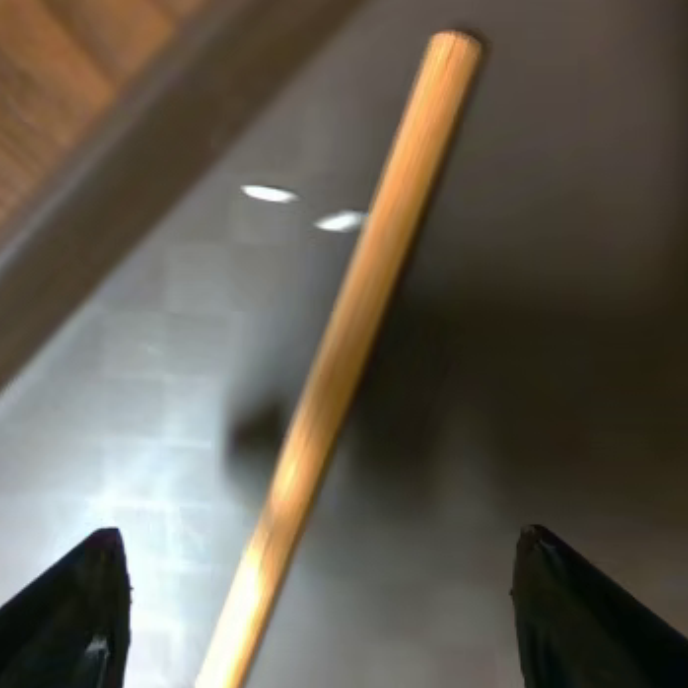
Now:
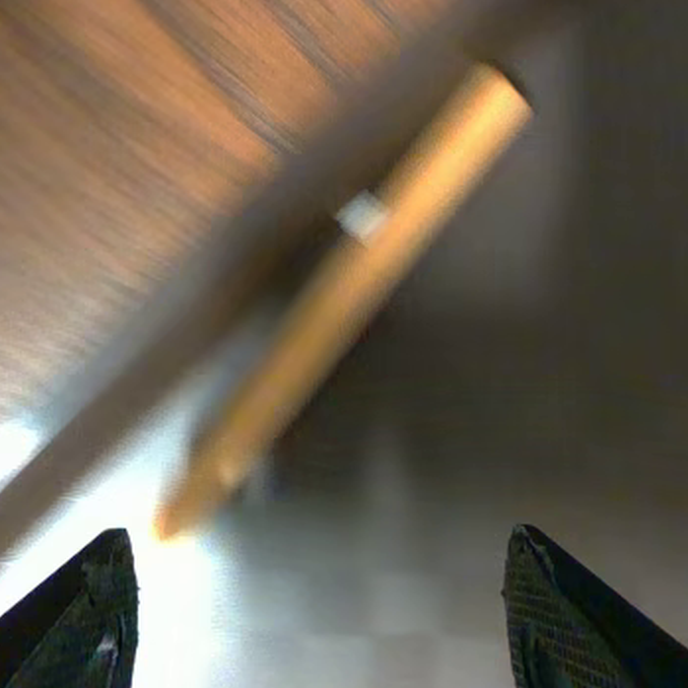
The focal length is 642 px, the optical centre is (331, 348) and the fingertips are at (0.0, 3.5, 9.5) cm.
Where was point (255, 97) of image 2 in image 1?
[115, 53]
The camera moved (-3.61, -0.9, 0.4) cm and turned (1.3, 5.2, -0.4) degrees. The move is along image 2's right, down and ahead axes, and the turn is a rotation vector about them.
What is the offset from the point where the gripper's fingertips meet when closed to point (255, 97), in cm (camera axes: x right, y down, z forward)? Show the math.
Match in image 1: (115, 53)
Lens distortion: small
Without the rotation = (115, 53) rotated by (-1.3, -5.2, 0.4) degrees = (53, 59)
Parallax in x = 53 − 255 = -202 px
Pixels from centre = 53 − 331 = -278 px
Depth = (focal length × move right − pixels from centre × move ahead) ÷ parallax = (642 × (-3.61) − (-278) × 0.4) ÷ (-202) = (-2317.62 − (-111.2)) ÷ (-202) = -2206.42 ÷ (-202) = 10.9 cm
Right of the camera = (x − centre x) × depth ÷ focal length = (255 − 331) × 10.9 ÷ 642 = -1.3 cm
Down from the camera = (y − centre y) × depth ÷ focal length = (97 − 348) × 10.9 ÷ 642 = -4.3 cm
From the fingertips = (right, down, depth) − fingertips = (-1.3, -4.3, 10.9) − (0.0, 3.5, 9.5) = (-1.3, -7.8, 1.4) cm
Between the fingers? no
